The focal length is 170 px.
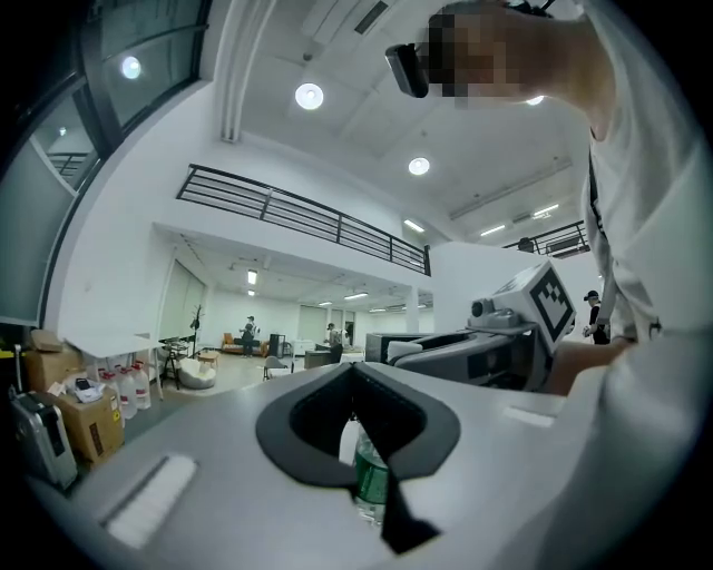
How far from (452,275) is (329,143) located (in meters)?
4.721

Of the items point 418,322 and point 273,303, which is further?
point 273,303

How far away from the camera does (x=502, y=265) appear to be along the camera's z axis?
3.067 meters

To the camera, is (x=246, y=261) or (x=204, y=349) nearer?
(x=246, y=261)

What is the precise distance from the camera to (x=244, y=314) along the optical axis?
6009 mm

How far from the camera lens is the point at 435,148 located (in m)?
3.706

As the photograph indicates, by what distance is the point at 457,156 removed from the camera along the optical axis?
3757 mm

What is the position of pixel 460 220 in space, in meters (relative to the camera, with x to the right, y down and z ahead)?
(4.658, -2.608, 6.267)

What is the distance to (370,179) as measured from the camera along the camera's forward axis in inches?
167.27

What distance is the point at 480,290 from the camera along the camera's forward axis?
3410 millimetres

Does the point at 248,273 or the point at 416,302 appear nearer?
the point at 248,273

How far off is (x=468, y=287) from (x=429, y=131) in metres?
4.180

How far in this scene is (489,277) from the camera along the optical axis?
3.282 metres

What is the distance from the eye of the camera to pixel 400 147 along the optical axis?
3866 mm

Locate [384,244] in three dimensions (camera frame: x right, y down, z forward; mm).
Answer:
(853, -971, 4271)

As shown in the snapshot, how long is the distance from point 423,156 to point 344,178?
2.462 meters

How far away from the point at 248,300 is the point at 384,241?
5.725 meters

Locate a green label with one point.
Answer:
(372, 479)
